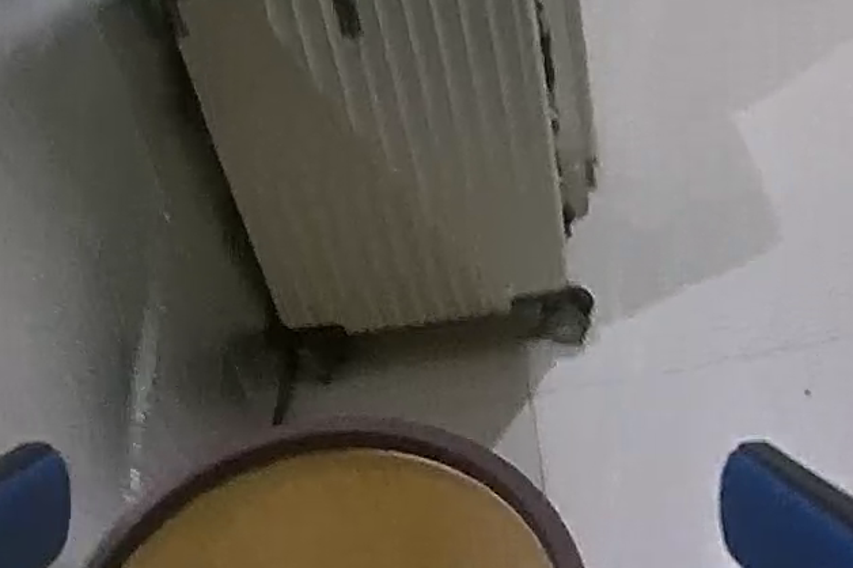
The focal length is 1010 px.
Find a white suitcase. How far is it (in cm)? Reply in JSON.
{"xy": [361, 46], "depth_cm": 94.4}
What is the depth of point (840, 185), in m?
1.28
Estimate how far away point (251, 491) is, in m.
0.51
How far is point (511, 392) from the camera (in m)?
1.14
